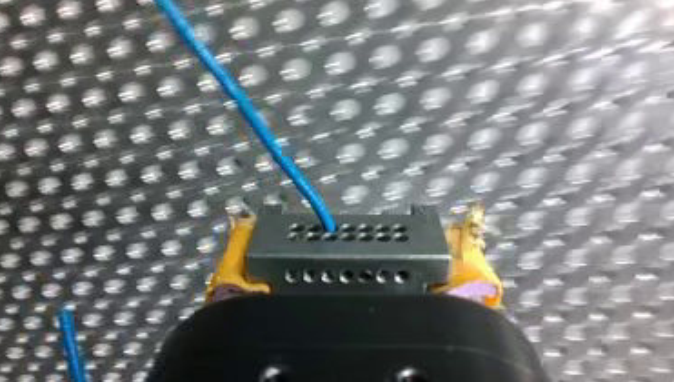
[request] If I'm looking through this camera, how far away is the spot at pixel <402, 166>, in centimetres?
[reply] 24.7
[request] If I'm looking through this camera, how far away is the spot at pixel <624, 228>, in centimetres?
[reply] 23.8
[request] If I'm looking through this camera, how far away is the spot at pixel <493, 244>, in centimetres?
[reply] 25.2
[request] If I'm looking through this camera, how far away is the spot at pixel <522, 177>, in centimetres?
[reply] 23.9
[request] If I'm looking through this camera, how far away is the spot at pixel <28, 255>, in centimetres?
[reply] 30.4
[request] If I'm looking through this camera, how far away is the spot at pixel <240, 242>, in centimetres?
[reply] 12.6
